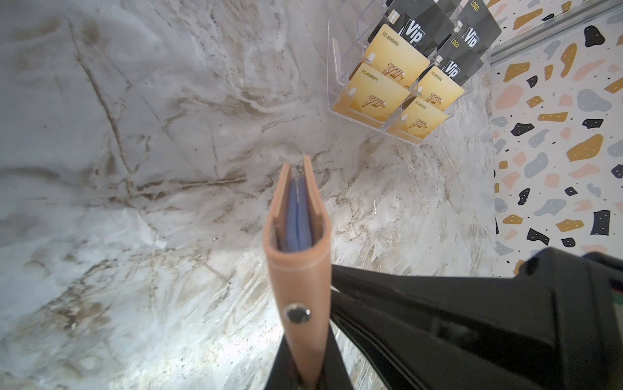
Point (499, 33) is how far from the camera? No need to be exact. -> 0.28 metres
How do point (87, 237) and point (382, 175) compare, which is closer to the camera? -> Point (87, 237)
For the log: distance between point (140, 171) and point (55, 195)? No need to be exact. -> 0.04 metres
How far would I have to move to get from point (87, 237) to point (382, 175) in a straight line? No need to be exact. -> 0.31 metres
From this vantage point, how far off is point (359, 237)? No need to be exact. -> 0.28 metres
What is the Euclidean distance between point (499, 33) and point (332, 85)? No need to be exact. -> 0.23 metres
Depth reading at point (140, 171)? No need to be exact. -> 0.15 metres
